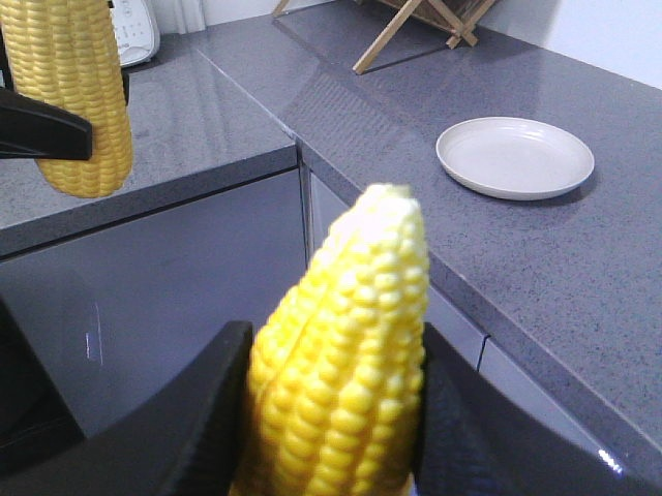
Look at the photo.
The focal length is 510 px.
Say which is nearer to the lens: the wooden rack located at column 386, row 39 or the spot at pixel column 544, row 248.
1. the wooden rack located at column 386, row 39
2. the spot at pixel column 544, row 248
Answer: 2
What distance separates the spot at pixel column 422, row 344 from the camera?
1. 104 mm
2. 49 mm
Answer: 1
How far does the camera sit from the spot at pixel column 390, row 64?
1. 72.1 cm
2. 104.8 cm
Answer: 2
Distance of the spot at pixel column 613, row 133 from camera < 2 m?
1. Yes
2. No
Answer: 1
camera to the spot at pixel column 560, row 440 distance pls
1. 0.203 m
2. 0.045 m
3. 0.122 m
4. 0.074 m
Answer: 4
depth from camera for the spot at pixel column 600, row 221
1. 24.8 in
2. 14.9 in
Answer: 1
